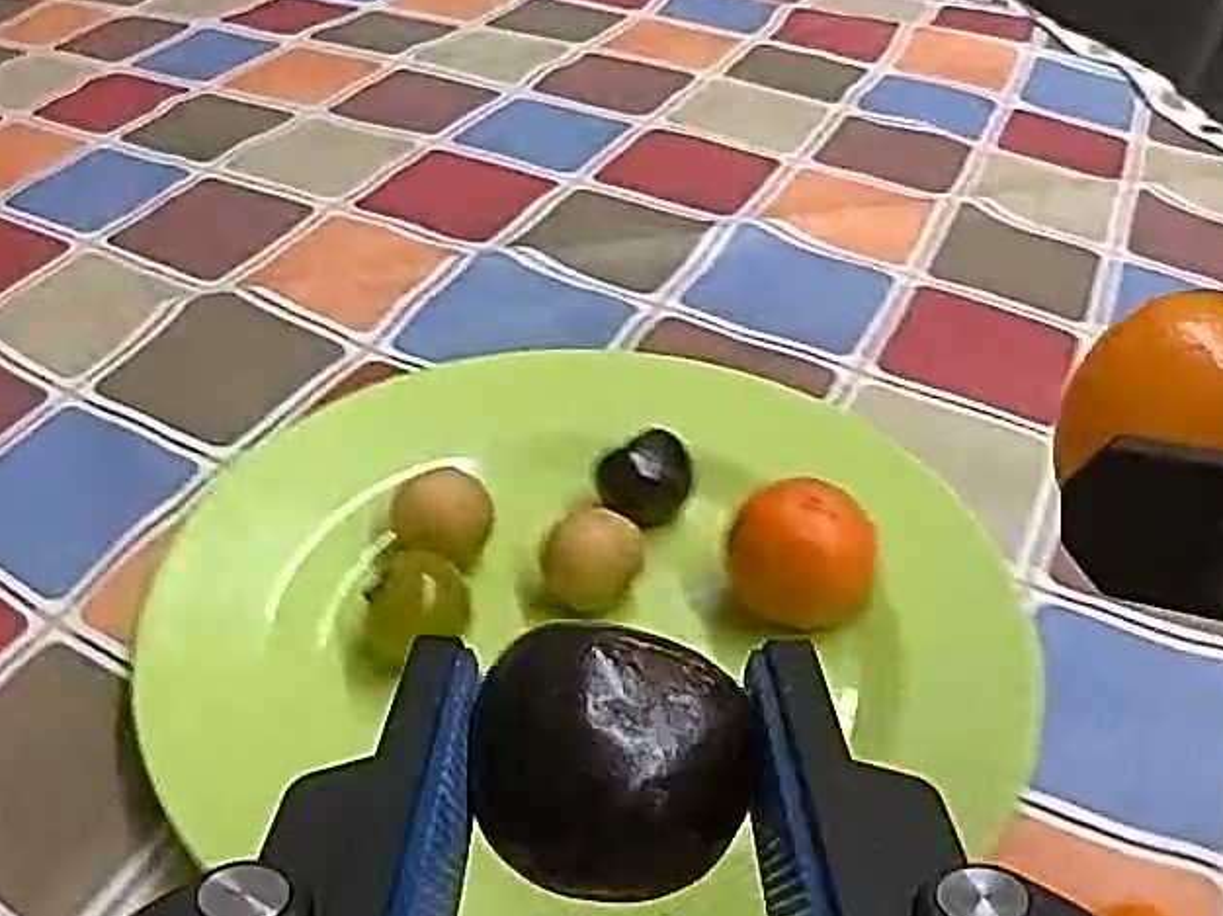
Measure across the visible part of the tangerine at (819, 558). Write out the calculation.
Physical span ≈ 3.9 cm
Opposite edges: (723, 550), (877, 563)
Span in the image = sqrt((877 - 723)^2 + (563 - 550)^2) = 155 px
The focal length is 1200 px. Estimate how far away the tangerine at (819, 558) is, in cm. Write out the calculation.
Distance = focal length * physical span / span in the image = 1200 * 3.9 / 155 = 30.2 cm
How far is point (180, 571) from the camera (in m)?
0.292
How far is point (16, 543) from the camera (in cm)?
32.4
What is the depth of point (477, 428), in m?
0.354
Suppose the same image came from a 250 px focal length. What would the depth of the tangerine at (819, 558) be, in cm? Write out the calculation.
Distance = focal length * physical span / span in the image = 250 * 3.9 / 155 = 6.3 cm
